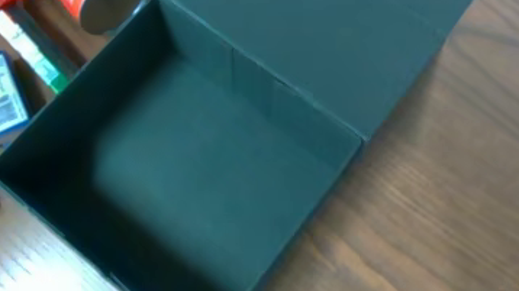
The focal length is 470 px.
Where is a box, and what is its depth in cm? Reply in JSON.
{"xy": [177, 162], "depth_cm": 40.1}
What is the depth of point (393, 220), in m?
0.392
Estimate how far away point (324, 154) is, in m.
0.387
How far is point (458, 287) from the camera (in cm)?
37.8
